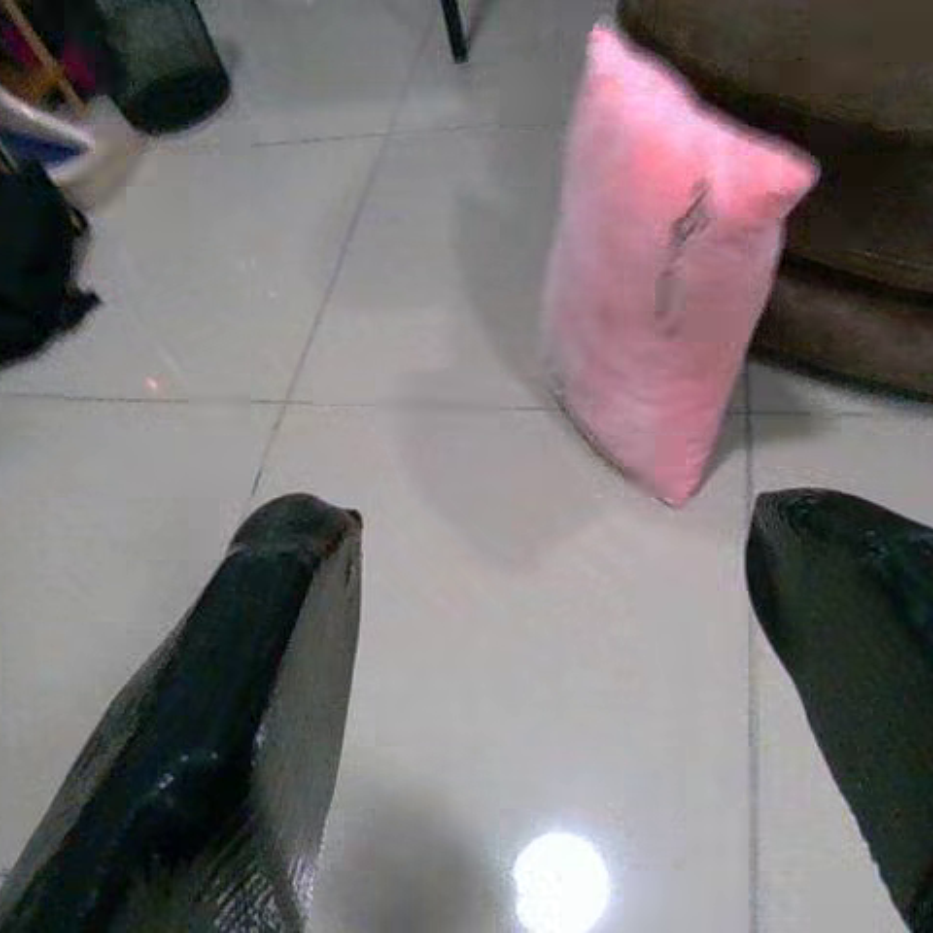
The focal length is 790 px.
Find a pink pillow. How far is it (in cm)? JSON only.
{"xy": [679, 199], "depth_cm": 59.9}
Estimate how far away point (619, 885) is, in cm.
62.7
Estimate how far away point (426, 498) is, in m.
0.876
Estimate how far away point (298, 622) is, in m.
0.069
